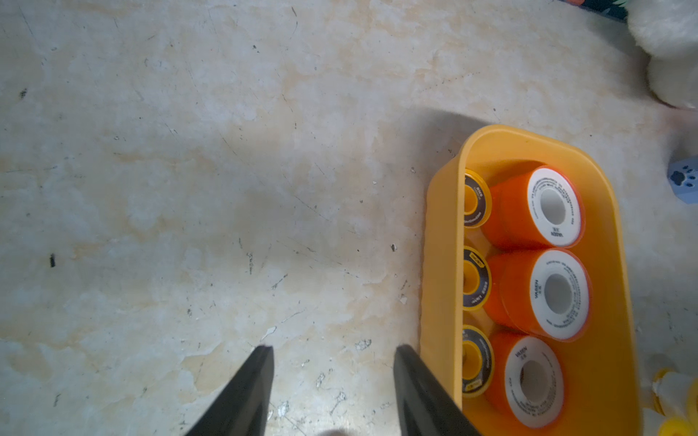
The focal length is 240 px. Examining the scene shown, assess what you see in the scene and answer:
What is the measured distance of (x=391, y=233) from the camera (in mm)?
235

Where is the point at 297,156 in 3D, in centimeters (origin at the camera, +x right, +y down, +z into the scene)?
(-3.9, -5.4, 22.9)

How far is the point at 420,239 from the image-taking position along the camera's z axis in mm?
241

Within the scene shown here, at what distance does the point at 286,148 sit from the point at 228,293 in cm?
12.8

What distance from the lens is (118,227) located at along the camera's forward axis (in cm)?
18.7

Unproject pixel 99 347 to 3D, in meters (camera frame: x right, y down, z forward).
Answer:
(-0.169, 0.085, 0.171)

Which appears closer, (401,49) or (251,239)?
(251,239)

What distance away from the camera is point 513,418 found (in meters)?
0.198

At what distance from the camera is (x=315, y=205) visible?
0.733 feet

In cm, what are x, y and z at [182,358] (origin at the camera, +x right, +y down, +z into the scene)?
(-11.6, 9.7, 18.0)

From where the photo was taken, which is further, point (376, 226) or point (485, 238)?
point (485, 238)

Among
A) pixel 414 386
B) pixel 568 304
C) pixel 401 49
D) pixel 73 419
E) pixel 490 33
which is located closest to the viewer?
pixel 414 386

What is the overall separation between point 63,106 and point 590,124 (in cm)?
58.1

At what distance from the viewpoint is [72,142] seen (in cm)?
19.1

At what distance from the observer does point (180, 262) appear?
19.2 cm

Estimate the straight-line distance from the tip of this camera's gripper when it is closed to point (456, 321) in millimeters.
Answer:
107

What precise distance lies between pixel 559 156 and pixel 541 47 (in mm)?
220

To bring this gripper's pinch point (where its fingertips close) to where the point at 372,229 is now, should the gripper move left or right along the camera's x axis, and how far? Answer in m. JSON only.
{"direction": "right", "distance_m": 0.031}

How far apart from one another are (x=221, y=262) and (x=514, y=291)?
0.806 feet

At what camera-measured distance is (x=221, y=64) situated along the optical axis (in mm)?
230

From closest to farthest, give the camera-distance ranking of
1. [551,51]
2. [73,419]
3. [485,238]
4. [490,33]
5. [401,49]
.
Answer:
[73,419], [485,238], [401,49], [490,33], [551,51]

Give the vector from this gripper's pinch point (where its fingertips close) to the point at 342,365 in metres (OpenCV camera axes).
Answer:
(0.002, 0.064, 0.108)

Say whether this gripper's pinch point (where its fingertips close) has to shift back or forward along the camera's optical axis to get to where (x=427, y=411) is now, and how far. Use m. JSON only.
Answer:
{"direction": "back", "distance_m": 0.029}

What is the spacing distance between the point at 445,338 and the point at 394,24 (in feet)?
1.032

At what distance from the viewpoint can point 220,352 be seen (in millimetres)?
186

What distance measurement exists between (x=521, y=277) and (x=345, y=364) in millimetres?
163

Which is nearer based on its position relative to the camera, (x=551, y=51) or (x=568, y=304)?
(x=568, y=304)
